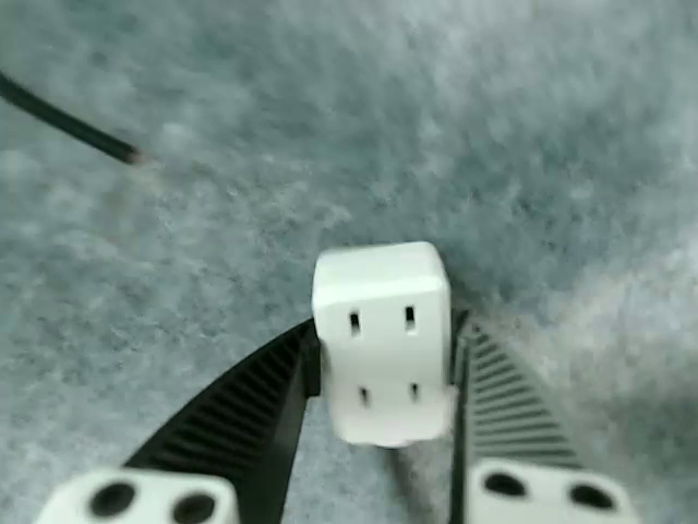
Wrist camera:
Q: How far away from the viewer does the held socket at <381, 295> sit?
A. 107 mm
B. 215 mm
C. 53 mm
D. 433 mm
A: A
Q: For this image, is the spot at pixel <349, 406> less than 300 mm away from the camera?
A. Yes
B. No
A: A
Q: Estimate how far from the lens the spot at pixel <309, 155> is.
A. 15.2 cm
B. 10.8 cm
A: B
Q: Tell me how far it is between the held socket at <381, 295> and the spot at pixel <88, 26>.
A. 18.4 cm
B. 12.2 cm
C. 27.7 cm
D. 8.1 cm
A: D
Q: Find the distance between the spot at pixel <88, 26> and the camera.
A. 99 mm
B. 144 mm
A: A
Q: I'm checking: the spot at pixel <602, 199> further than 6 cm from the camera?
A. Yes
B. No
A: A
